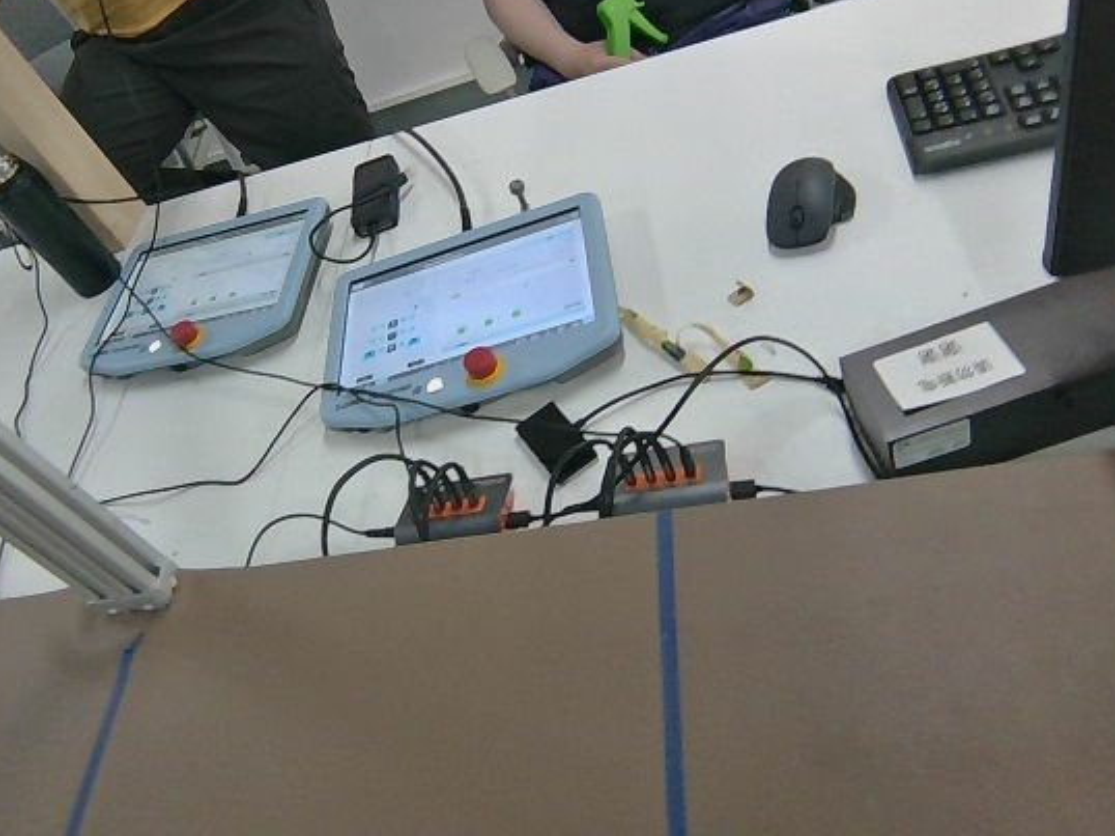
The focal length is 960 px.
After img = np.flipud(img), which side of the monitor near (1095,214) is the mouse on, left or right? Left.
A gripper starting at the camera moves straight at a fixed speed. Which of the monitor or the green-handled grabber takes less time to reach? The monitor.
If something moved straight from the lens to each object at the same pace, which trip, to the mouse or the monitor, would be quicker? The monitor.
If this photo were turned upside down, would the mouse show up to the right or left of the green-handled grabber? Left.
If I'm looking into the lens and want the monitor moved next to the green-handled grabber, do I move it to my right or left? Right.
